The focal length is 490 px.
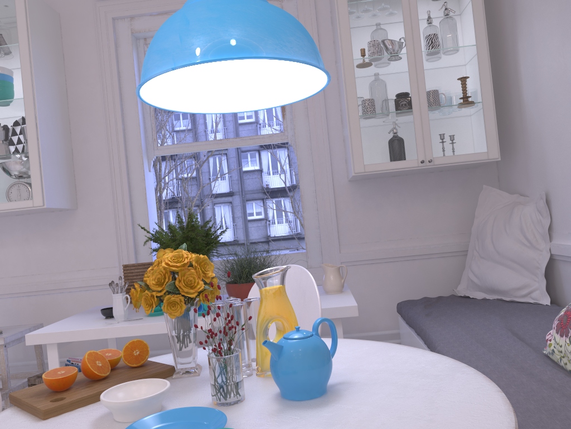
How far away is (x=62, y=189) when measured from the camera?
10.2ft

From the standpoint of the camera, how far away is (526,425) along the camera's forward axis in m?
1.16

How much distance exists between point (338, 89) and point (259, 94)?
5.19ft

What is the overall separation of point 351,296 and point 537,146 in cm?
125

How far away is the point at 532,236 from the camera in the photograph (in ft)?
8.40

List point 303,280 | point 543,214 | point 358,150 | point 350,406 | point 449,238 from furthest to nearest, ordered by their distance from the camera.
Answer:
point 449,238 → point 358,150 → point 543,214 → point 303,280 → point 350,406

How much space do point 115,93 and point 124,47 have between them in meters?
0.32

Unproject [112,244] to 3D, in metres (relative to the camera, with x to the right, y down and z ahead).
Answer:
(-1.14, 0.20, 3.27)

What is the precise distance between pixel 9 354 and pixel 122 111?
1.78 meters

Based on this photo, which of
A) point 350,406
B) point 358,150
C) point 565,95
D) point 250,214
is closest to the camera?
point 350,406

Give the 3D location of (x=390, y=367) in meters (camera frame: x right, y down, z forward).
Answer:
(0.26, 0.38, 1.22)

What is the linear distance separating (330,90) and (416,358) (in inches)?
88.8

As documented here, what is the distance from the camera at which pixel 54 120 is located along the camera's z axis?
10.2ft

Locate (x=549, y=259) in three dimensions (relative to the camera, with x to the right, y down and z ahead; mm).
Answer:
(1362, 232, 2552)

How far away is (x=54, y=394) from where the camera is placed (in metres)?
1.19

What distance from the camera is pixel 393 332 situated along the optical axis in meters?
3.09

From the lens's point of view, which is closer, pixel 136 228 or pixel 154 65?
pixel 154 65

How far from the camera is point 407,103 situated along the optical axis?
9.11 feet

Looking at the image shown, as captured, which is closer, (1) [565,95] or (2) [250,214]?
(1) [565,95]

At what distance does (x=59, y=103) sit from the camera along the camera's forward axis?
3.18 meters

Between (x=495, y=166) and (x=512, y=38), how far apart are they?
0.78 meters

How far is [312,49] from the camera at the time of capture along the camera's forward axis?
1335 mm

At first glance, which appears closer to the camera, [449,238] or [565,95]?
[565,95]
